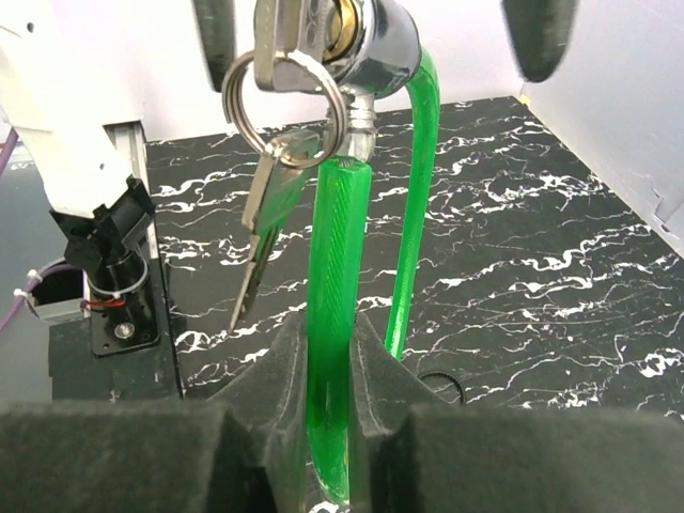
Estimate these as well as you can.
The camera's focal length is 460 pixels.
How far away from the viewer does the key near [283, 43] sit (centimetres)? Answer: From the lens, the key near [283, 43] is about 8.5 cm away.
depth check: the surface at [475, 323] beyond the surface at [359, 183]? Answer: Yep
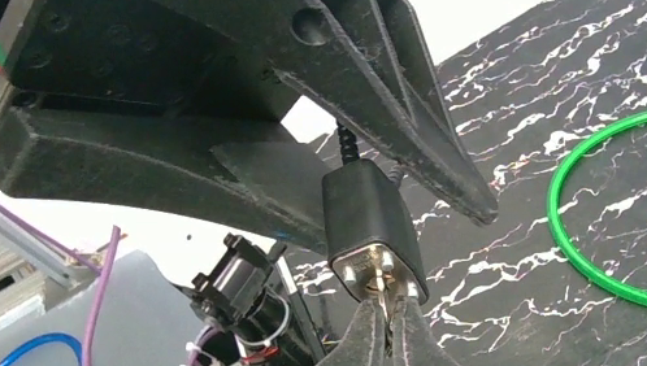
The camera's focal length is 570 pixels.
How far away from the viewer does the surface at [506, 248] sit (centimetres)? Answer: From the lens, the surface at [506, 248] is about 57.8 cm away.
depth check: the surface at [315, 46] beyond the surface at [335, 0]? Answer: Nope
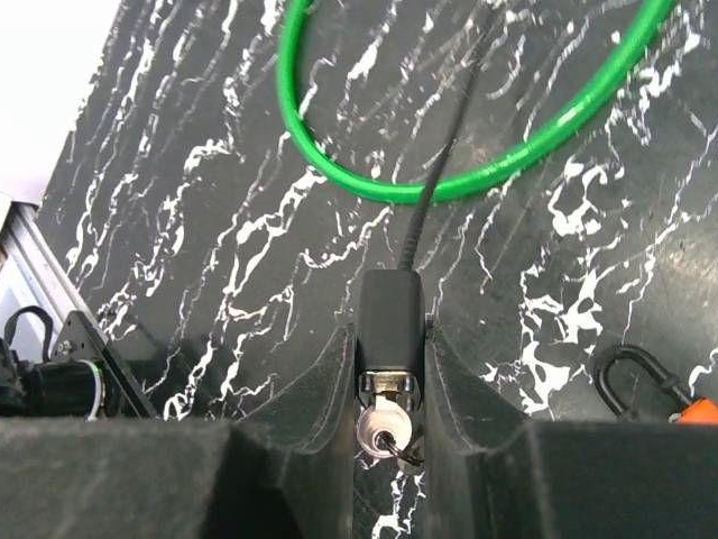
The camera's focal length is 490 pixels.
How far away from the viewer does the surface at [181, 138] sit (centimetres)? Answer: From the lens, the surface at [181, 138] is about 47.5 cm away.
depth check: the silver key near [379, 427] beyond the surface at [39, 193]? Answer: Nope
